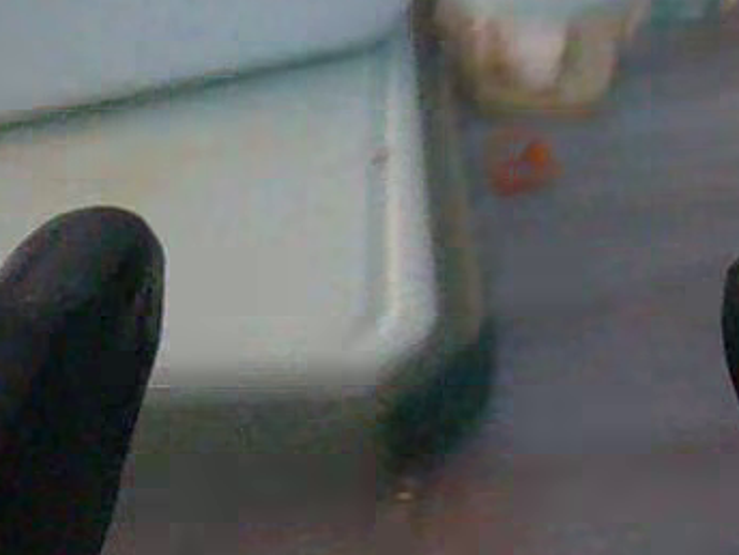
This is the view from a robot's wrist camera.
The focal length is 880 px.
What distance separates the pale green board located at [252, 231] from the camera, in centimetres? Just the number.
20.8
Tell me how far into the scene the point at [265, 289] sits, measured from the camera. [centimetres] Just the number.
18.9
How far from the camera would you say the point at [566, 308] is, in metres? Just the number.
0.212
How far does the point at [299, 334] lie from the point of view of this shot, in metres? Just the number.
0.176
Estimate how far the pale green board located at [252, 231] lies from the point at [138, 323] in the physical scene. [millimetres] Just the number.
118
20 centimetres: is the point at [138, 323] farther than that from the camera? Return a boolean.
False
